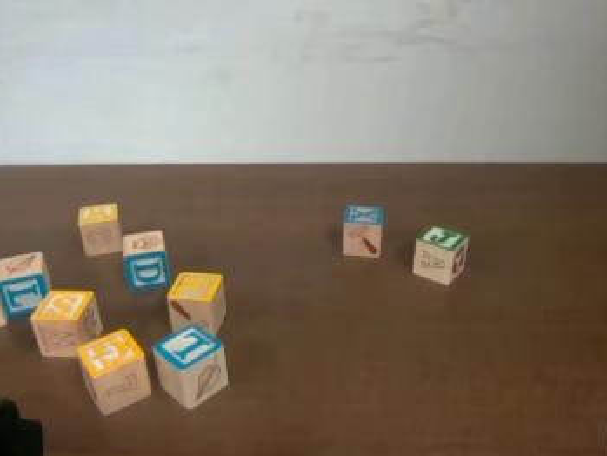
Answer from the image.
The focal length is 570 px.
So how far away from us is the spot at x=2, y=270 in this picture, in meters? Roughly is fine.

0.39 m

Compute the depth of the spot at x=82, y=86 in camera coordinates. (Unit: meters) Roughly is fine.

0.59 m

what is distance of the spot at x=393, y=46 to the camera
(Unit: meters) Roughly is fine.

0.57 m

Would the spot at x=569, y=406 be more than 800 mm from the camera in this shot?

no

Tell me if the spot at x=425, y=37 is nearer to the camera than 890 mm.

yes

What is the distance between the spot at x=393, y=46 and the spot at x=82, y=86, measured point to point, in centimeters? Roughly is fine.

33 cm

